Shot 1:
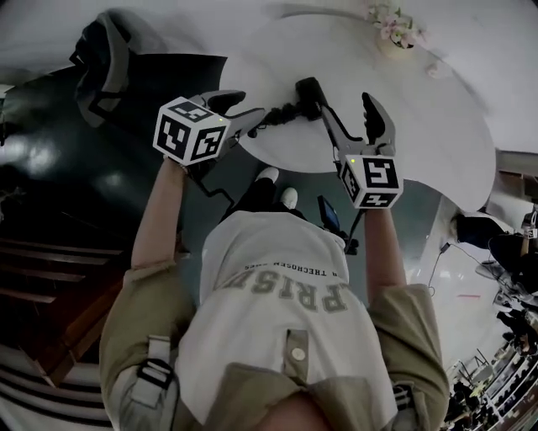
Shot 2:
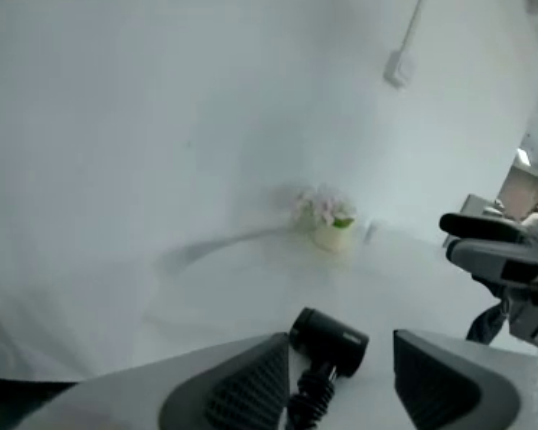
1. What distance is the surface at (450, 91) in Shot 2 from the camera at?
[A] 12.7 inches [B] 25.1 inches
B
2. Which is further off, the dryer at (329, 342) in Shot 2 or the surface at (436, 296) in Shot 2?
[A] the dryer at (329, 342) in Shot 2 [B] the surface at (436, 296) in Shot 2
B
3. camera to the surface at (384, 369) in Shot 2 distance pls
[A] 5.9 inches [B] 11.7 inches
B
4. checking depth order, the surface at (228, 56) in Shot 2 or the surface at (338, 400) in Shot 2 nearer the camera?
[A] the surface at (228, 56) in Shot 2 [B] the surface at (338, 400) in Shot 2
B
